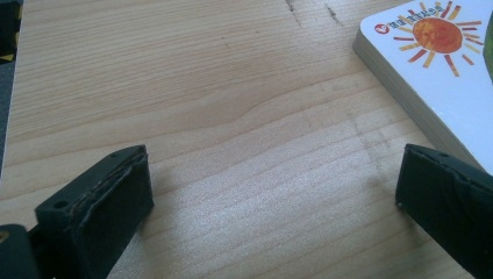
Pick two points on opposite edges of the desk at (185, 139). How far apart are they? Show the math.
Physical size ~ 18.2 cm
Opposite edges: (8, 139), (427, 139)
Apparent size = 427 - 8 = 419 px
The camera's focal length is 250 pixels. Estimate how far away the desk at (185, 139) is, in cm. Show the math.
Depth = focal length * physical size / apparent size = 250 * 18.2 / 419 = 10.9 cm
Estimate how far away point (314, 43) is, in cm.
13.3
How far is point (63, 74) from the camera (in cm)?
12.5
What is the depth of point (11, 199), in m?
0.099
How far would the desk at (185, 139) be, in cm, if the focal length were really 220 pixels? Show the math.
Depth = focal length * physical size / apparent size = 220 * 18.2 / 419 = 9.6 cm
